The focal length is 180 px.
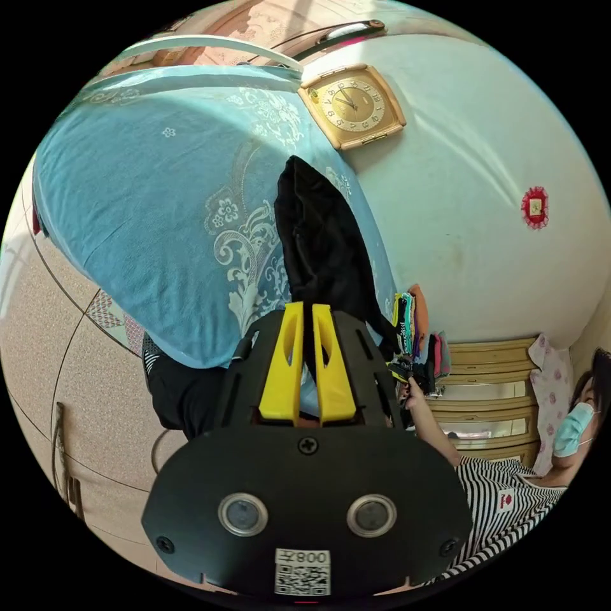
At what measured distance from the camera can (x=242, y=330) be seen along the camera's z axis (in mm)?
286

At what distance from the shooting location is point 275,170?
1.180 ft

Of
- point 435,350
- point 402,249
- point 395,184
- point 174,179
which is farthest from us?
point 435,350

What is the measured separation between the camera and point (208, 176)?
0.23 metres

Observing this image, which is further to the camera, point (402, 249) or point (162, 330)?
point (402, 249)

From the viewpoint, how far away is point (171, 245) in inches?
7.59

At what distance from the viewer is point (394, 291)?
133.5 cm

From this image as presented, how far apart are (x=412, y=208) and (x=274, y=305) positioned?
1.05 metres

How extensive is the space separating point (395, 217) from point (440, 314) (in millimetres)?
1088

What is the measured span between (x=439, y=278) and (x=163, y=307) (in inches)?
62.73

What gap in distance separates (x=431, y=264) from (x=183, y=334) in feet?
4.80

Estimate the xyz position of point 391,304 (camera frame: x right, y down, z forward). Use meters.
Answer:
(0.598, -0.048, 1.203)

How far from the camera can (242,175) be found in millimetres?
285

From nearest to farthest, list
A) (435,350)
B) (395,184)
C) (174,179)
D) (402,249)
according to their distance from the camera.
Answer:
(174,179) → (395,184) → (402,249) → (435,350)

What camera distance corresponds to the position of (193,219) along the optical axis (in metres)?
0.22

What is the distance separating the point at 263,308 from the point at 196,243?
161 mm

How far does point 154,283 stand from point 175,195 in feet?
0.44

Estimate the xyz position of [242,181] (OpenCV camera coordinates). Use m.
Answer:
(-0.128, -0.255, 0.285)

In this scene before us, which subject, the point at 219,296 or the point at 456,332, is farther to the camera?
the point at 456,332

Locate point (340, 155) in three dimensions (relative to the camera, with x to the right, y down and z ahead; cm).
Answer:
(16.1, -76.1, 67.6)

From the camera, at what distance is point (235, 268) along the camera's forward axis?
0.28 m

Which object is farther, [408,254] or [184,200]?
[408,254]

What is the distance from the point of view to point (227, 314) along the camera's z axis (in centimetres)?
26.5
